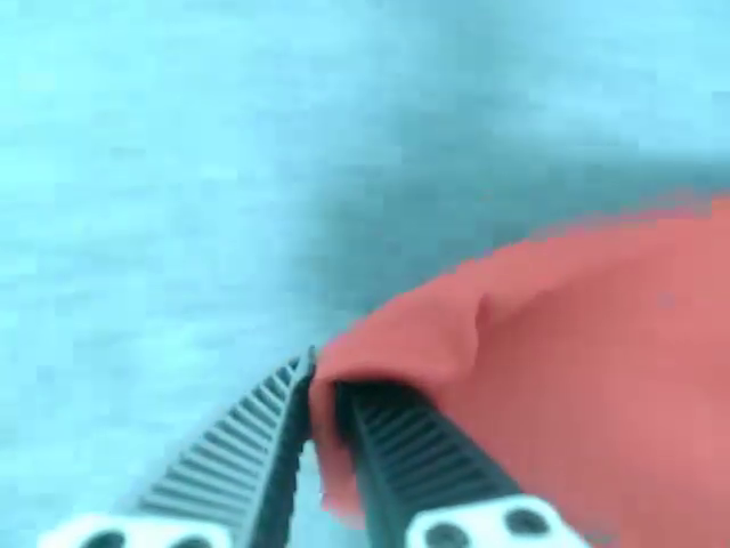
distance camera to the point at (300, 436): 11 centimeters
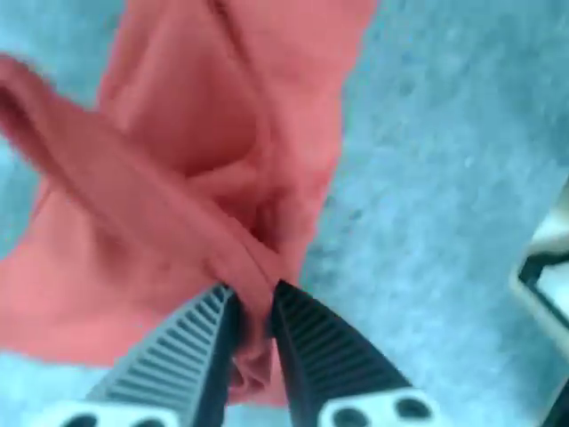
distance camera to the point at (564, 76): 17 centimeters
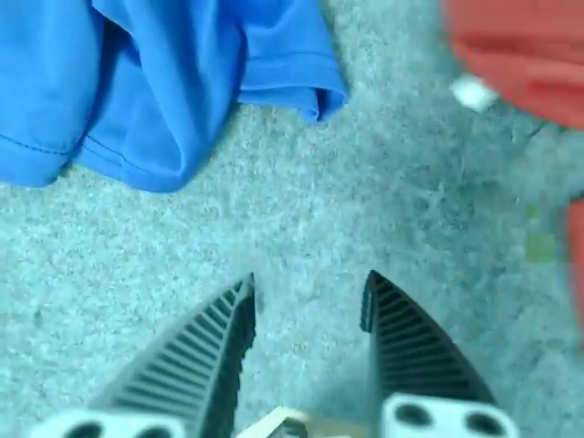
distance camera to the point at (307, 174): 24 centimeters
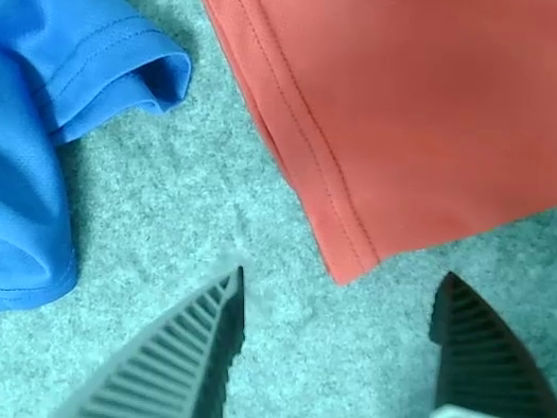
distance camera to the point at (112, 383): 9 centimeters
